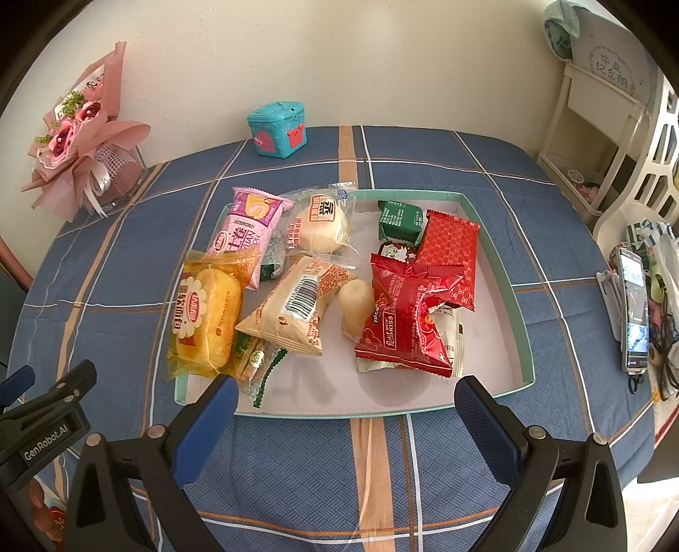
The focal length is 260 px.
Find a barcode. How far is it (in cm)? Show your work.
Pixel: (300, 305)
Endpoints: (291, 292), (316, 301)
Span in the image = √((316 - 291)² + (301 - 292)²) = 27 px
Real span ≈ 1.9 cm
Depth = focal length × real span / span in the image = 260 × 1.9 / 27 = 18.3 cm
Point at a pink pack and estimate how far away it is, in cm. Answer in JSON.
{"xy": [251, 221], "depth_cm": 21.0}
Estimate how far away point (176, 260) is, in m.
0.28
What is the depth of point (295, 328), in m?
0.17
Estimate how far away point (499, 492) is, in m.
0.14
